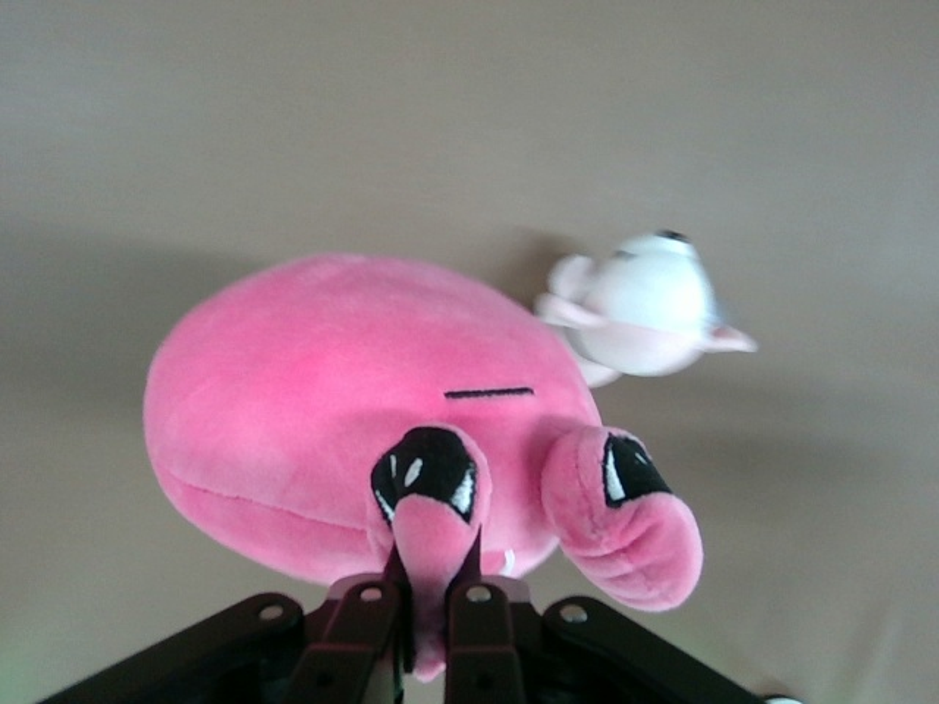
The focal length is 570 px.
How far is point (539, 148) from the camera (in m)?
0.517
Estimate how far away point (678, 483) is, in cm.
64.2
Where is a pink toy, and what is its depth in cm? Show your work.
Location: (346, 407)
Edge pixels: (196, 307), (644, 609)
Size in the image = √((644 - 196)² + (609 - 307)²) = 540 px
Actual size ≈ 18.6 cm
Distance from the camera = focal length × actual size / size in the image = 570 × 18.6 / 540 = 19.6 cm
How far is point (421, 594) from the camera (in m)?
0.126
